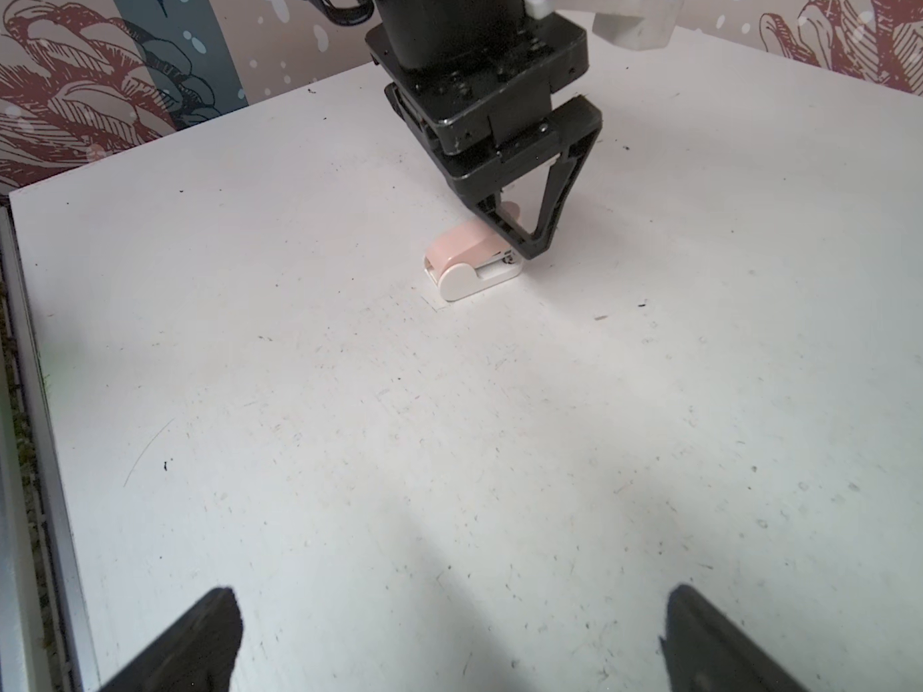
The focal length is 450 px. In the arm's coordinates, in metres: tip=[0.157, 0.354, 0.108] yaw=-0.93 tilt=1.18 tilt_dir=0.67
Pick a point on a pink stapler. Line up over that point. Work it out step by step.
Pink stapler: at (473, 261)
Where the gripper would land: (466, 677)
Gap right in the image ≈ 0.012 m
Gap up in the image ≈ 0.195 m
Image right, in the arm's axes = (cos(yaw), sin(yaw)) = (cos(-0.93), sin(-0.93)) = (0.598, -0.802)
Image up, in the arm's axes = (-sin(yaw), cos(yaw)) = (0.802, 0.598)
Move = gap right × image right + gap up × image up = 0.012 × (0.598, -0.802) + 0.195 × (0.802, 0.598) = (0.164, 0.107) m
New position = tip + move = (0.157, 0.354) + (0.164, 0.107) = (0.321, 0.461) m
Length of the move = √(0.164² + 0.107²) = 0.196 m
Lined up before the move (within 0.02 m)? 0.196 ≥ 0.02, so no
